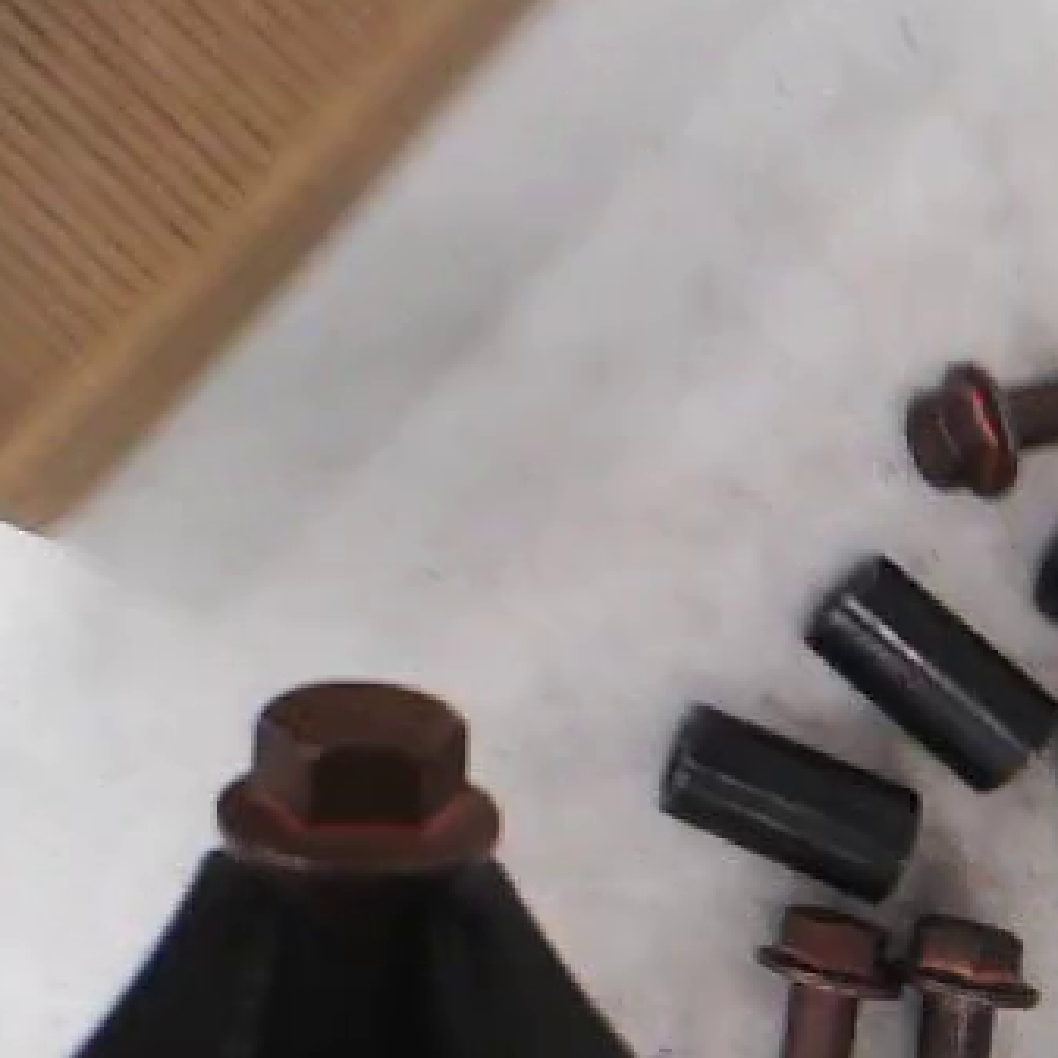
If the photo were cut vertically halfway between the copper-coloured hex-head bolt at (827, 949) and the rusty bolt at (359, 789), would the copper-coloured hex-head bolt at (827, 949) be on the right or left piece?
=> Right.
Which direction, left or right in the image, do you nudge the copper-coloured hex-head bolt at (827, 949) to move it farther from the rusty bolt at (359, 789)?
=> Right.
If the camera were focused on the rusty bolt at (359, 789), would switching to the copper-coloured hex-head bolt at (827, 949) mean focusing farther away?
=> Yes.
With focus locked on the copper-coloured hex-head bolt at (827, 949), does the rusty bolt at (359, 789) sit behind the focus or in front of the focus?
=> In front of the focus.
